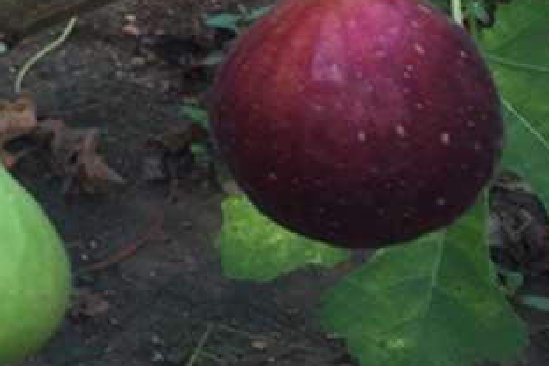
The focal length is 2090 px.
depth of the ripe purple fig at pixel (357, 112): 336 millimeters.
